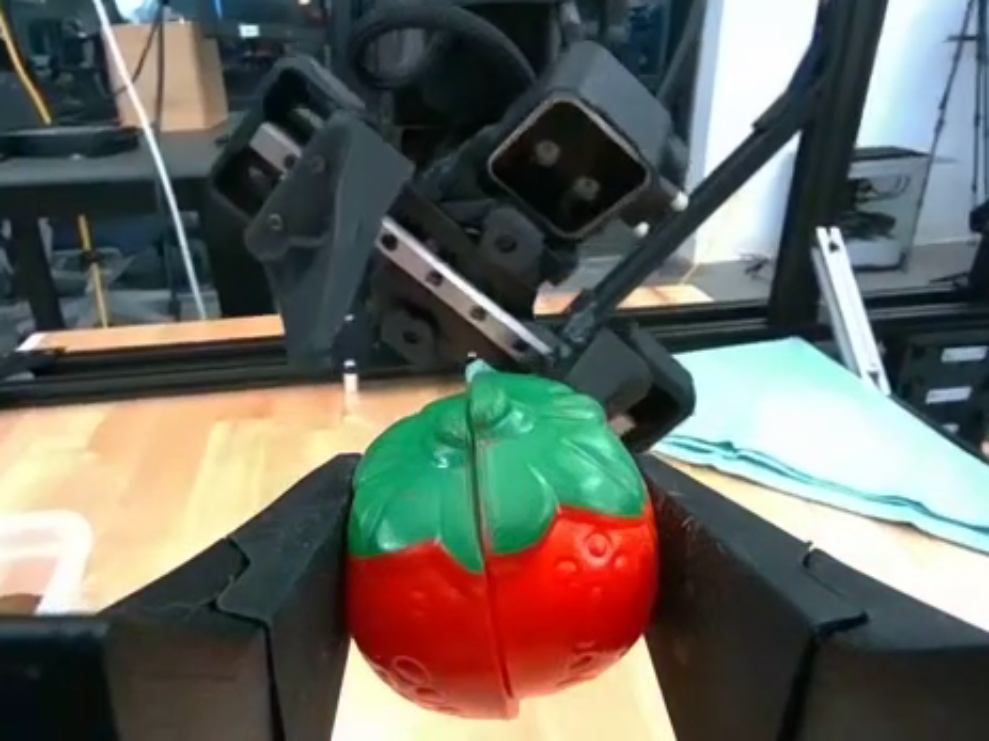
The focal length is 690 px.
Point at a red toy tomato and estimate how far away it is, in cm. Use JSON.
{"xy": [505, 539], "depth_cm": 8.0}
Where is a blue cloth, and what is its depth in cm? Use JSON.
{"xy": [793, 428], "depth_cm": 49.4}
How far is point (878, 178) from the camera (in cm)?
300.7
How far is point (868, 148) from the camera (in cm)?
308.1
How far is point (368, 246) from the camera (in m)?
0.198
